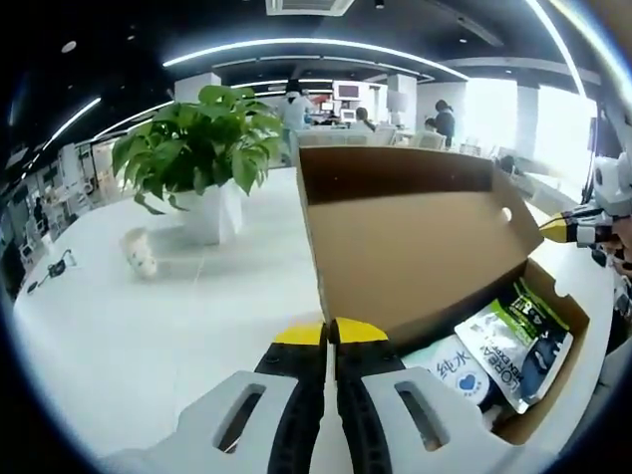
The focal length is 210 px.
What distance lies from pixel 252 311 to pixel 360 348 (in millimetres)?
221

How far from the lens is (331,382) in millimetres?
177

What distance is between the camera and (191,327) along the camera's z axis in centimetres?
23.7

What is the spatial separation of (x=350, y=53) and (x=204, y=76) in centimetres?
359.5

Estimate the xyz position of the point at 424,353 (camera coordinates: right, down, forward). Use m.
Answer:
(0.091, 0.101, 0.144)

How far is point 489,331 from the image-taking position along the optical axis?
13.6 centimetres

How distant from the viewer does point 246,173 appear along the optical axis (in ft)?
0.922

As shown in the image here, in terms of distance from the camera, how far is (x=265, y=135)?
403 millimetres

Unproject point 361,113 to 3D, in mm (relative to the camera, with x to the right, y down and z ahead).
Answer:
(629, -1753, 2583)

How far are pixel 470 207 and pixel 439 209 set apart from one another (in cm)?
6.3

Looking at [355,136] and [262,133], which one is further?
[355,136]

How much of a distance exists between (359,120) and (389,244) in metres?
3.011

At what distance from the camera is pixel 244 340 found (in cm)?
22.9

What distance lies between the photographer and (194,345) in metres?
0.214

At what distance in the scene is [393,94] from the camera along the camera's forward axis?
9.660 feet

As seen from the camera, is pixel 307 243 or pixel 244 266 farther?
pixel 307 243
